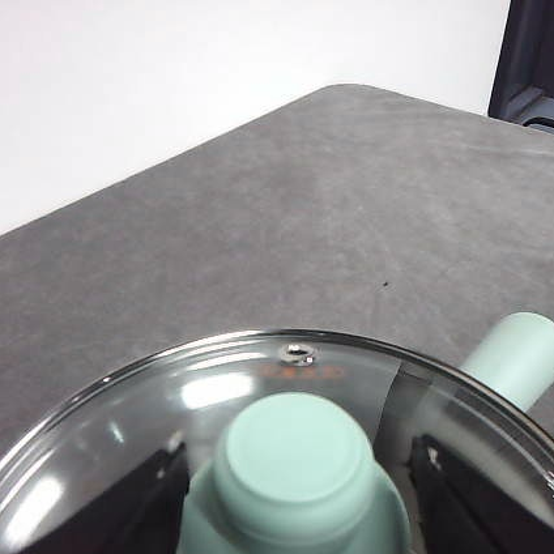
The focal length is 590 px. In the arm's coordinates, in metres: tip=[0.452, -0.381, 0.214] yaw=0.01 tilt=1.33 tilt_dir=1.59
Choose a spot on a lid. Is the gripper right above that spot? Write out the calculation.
Lid: pixel (184, 392)
Spot straight below the gripper: (306, 456)
Offset right in the picture ≈ -0.038 m
Offset up in the picture ≈ 0.053 m
Picture right, in the arm's axes = (cos(yaw), sin(yaw)) = (cos(0.01), sin(0.01)) = (1.000, 0.010)
Picture up, in the arm's axes = (-sin(yaw), cos(yaw)) = (-0.010, 1.000)
Move = offset right · picture right + offset up · picture up = -0.038 · (1.000, 0.010) + 0.053 · (-0.010, 1.000) = (-0.039, 0.053) m
Goal = tip + move = (0.452, -0.381) + (-0.039, 0.053) = (0.413, -0.328) m
Distance to move = √((-0.039)² + 0.053²) = 0.066 m
Lined up (within 0.02 m)? 0.066 ≥ 0.02, so no
